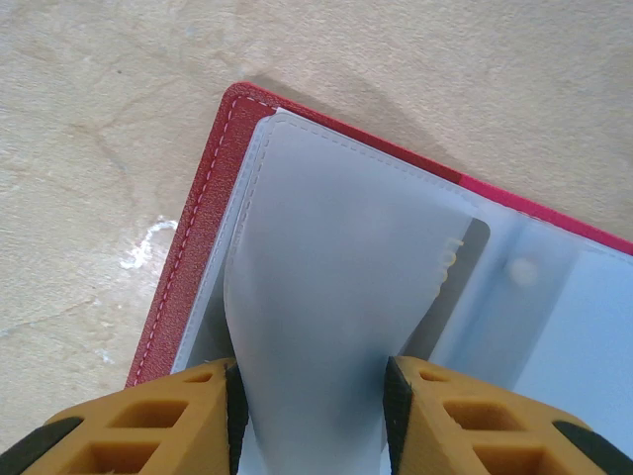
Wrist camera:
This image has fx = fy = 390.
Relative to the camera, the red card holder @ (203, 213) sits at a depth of 10 cm.
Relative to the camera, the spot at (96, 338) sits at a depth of 11 cm.
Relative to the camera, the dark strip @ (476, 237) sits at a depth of 9 cm.
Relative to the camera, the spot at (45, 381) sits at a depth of 11 cm.
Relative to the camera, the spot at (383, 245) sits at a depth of 9 cm.
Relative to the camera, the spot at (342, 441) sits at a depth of 9 cm.
